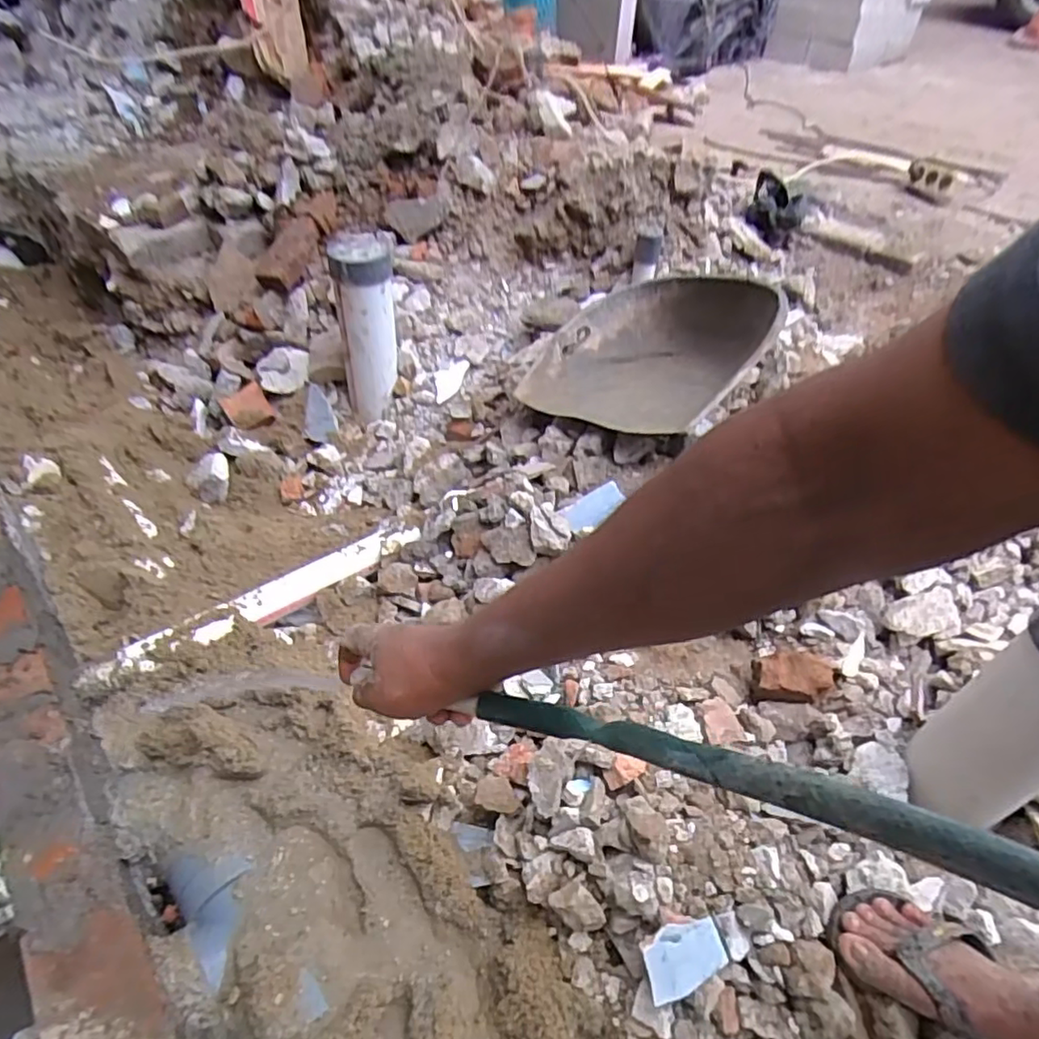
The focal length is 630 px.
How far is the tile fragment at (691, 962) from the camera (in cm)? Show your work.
Endpoints: (646, 973), (723, 944)
Real span ≈ 7.8 cm
Span in the image = √((723 − 646)² + (973 − 944)²) = 82 px
Depth = focal length × real span ÷ span in the image = 630 × 7.8 ÷ 82 = 59.9 cm
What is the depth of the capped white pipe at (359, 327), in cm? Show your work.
Endpoints: (355, 233), (382, 417)
Real span ≈ 38.9 cm
Span in the image = √((382 − 355)² + (417 − 233)²) = 186 px
Depth = focal length × real span ÷ span in the image = 630 × 38.9 ÷ 186 = 131.8 cm
